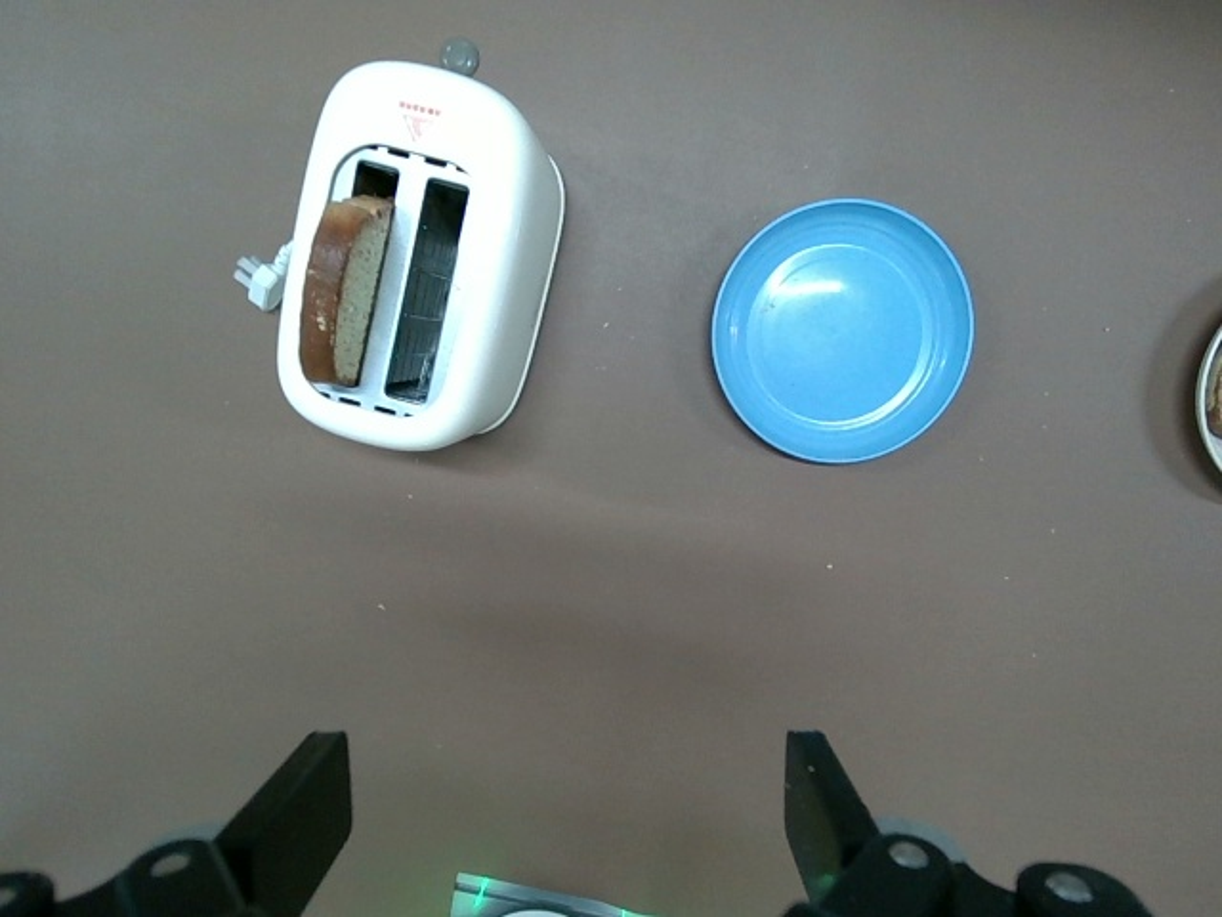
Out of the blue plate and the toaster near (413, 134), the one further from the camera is the blue plate.
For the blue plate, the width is 7.7in.
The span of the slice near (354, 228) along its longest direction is 4.1in.
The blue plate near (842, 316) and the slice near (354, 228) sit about 14.3in from each other.
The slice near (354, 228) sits 15.3in from the camera.
